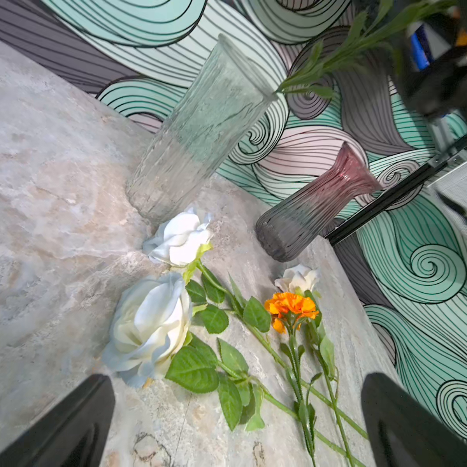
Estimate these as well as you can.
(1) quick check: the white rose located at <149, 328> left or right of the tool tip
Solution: Left
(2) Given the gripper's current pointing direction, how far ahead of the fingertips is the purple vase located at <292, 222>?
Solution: Roughly 37.8 centimetres
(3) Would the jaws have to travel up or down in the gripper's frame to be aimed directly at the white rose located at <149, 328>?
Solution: Down
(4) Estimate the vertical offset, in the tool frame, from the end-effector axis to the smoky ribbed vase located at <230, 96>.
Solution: 8.8 centimetres up
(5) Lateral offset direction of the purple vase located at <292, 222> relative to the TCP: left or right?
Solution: Right
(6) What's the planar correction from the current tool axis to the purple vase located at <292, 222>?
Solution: 10.2 centimetres right, then 10.5 centimetres down
